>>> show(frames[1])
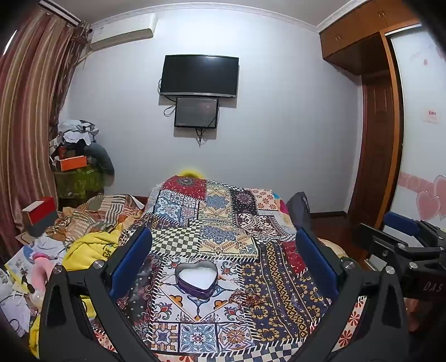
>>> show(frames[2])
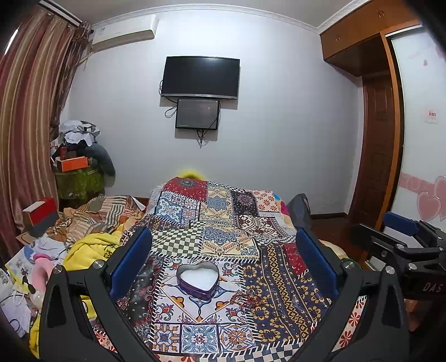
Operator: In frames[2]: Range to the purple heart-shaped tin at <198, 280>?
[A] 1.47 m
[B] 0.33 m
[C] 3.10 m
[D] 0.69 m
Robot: B
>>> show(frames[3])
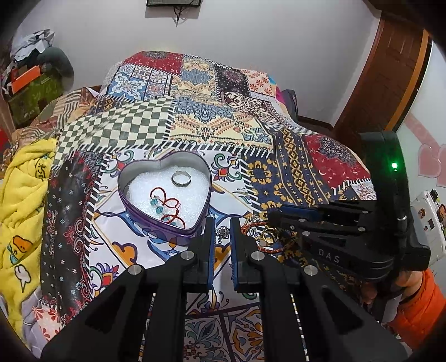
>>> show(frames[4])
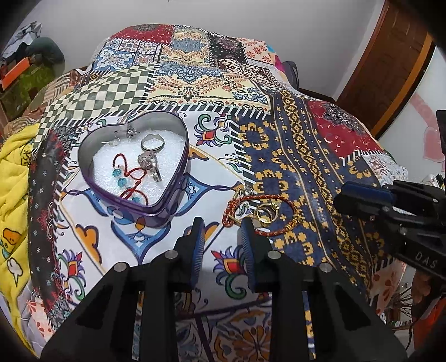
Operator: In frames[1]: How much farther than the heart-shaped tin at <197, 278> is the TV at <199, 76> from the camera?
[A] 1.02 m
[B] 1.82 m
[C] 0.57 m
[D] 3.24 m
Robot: A
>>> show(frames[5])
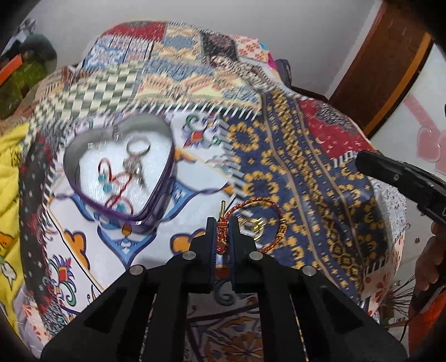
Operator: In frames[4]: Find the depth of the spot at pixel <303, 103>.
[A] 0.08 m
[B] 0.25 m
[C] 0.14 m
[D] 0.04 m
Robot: B
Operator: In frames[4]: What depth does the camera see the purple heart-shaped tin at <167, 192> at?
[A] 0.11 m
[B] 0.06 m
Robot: A
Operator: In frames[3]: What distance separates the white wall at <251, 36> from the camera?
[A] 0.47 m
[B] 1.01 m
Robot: B
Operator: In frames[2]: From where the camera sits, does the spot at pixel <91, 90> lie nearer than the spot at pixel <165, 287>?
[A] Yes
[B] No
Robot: B
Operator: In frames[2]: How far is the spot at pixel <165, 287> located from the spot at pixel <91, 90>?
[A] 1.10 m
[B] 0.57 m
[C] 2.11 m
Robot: C
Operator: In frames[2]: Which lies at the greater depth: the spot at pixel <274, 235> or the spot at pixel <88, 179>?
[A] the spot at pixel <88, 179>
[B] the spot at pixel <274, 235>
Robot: A
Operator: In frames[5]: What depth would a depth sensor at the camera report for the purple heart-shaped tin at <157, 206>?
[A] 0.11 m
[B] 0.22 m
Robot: A
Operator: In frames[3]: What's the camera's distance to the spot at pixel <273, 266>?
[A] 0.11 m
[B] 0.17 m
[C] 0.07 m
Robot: C
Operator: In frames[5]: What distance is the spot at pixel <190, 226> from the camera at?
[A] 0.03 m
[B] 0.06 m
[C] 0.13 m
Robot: C
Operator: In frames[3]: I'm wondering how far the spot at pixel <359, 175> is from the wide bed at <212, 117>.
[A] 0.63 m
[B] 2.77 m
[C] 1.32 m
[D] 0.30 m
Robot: D
